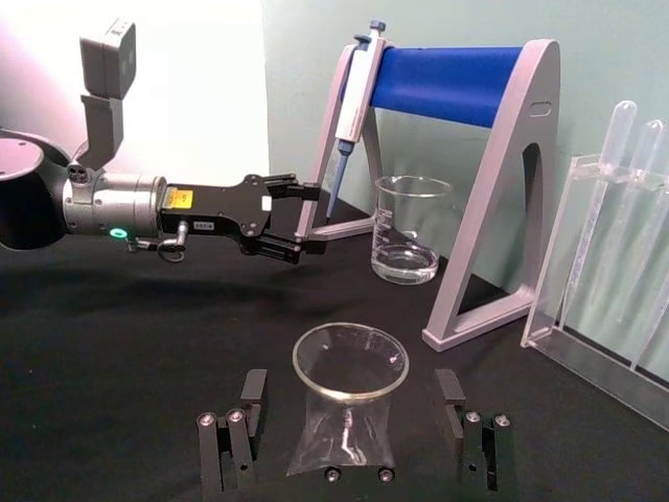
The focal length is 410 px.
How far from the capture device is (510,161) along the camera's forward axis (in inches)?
13.68

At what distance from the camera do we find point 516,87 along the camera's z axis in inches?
13.00

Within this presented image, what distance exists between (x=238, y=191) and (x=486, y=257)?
32.6 centimetres

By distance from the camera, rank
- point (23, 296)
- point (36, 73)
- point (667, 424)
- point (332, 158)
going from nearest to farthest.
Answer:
1. point (667, 424)
2. point (23, 296)
3. point (332, 158)
4. point (36, 73)

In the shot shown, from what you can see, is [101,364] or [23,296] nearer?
[101,364]

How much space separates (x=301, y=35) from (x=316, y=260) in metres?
0.526

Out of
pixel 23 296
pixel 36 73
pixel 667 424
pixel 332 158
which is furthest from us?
pixel 36 73

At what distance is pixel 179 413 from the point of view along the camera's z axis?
31.5cm

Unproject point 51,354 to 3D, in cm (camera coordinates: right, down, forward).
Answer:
(-25.6, 9.4, 37.3)

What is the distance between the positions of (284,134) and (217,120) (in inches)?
6.90

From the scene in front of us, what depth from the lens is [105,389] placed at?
13.17 inches

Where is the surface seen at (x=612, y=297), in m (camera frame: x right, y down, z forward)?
(0.269, 0.045, 0.392)

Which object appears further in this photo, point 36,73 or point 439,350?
point 36,73

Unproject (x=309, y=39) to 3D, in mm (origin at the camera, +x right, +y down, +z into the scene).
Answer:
(-43, -417, 806)

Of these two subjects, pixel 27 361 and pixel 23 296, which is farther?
pixel 23 296

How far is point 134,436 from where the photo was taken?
0.965 feet

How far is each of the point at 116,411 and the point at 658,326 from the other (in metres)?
0.463

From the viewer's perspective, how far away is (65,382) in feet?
1.118

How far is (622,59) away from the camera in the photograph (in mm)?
353

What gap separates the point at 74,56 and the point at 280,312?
77.7 centimetres

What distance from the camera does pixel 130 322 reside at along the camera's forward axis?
16.52 inches

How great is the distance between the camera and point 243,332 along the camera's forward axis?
41.2 cm

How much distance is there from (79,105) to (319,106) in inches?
20.66
